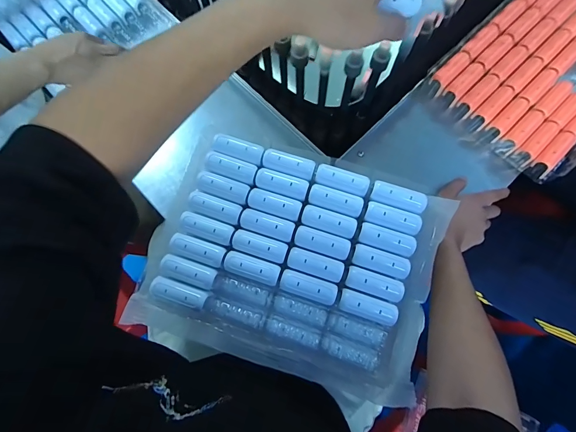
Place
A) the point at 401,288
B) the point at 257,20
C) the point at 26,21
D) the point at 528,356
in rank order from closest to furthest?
the point at 257,20, the point at 401,288, the point at 26,21, the point at 528,356

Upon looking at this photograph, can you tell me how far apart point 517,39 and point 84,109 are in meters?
0.72

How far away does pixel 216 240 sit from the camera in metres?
0.46

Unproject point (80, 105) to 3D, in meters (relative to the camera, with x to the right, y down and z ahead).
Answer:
(-0.154, -0.082, 0.243)

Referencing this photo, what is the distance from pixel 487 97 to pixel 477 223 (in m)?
0.23

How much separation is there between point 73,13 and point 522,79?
850 millimetres

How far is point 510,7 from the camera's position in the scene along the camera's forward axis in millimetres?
614

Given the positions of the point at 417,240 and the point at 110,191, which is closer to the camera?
the point at 110,191

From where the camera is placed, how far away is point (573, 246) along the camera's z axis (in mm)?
659

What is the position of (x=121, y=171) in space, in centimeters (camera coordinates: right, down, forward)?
(-14.2, -3.8, 27.8)

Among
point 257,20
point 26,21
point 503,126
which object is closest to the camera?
point 257,20

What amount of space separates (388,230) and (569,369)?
38.47 inches

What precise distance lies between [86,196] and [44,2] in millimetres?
662

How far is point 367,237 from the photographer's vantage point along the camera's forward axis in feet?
1.47

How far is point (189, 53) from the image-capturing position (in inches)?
9.63

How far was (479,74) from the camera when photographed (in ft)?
1.91

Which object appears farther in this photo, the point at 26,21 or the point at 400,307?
the point at 26,21

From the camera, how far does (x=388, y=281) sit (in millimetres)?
430

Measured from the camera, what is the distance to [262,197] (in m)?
0.47

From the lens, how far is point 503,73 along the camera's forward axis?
58.4 centimetres

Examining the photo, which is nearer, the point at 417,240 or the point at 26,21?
the point at 417,240

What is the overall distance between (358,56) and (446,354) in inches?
15.36

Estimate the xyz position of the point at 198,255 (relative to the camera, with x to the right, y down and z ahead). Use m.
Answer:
(-0.122, 0.054, 0.445)
